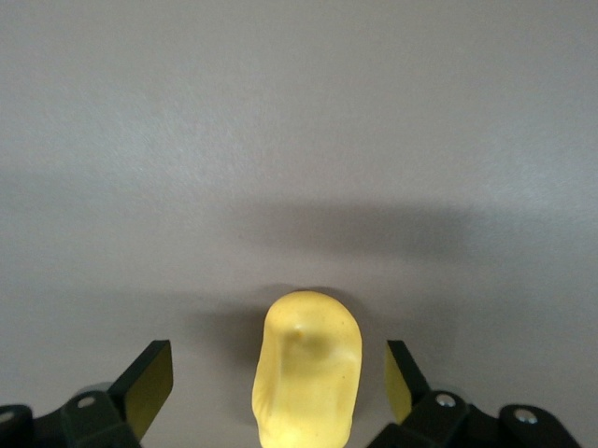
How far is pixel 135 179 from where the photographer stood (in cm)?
20.1

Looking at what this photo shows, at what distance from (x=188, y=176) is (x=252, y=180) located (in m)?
0.036

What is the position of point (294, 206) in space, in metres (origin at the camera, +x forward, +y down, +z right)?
(0.202, -0.012, -0.004)

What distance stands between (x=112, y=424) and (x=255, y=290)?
4.55 inches

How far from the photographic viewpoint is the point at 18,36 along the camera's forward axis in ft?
0.634

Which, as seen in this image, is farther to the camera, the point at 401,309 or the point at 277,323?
the point at 401,309

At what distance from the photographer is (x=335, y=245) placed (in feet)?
0.671

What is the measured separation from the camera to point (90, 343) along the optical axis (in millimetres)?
209

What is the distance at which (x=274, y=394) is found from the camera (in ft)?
0.563

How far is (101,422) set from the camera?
97mm

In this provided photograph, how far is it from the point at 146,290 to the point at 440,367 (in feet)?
0.578

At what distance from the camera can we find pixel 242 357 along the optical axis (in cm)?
21.0

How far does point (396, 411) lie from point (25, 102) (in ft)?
0.785

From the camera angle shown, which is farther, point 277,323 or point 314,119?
point 314,119

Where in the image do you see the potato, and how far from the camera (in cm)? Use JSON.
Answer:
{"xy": [306, 369], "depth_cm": 16.8}

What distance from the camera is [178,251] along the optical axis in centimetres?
20.4

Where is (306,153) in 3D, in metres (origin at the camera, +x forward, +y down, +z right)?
(0.200, -0.041, 0.002)
